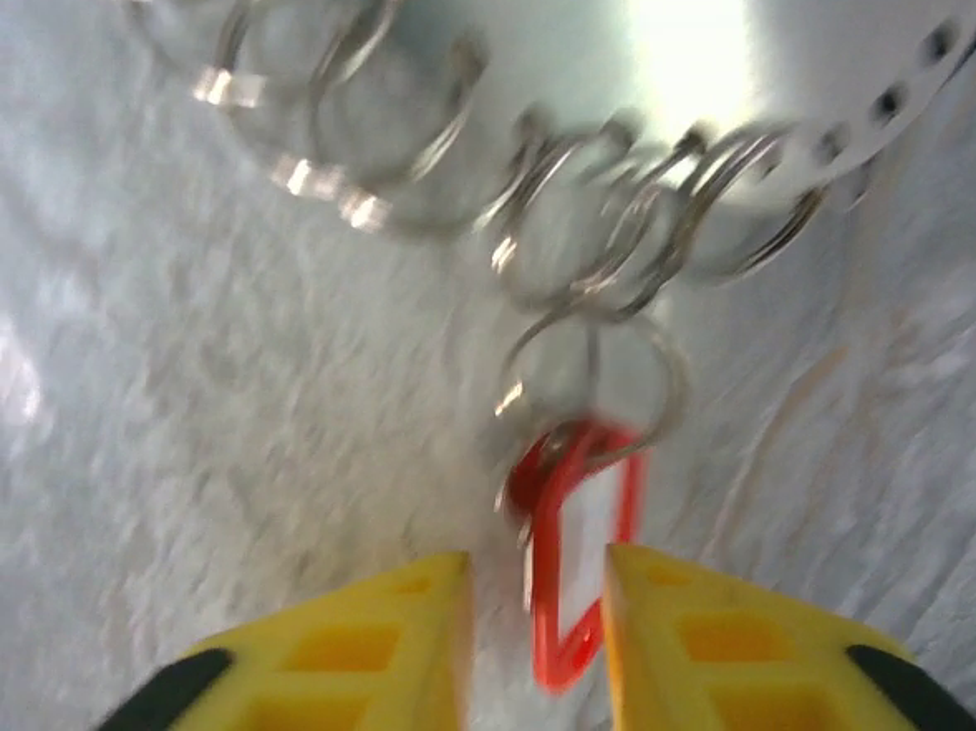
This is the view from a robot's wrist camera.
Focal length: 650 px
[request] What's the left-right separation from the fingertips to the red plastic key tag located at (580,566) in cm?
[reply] right 0.7cm
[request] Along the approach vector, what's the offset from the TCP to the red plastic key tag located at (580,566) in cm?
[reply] 1.1cm
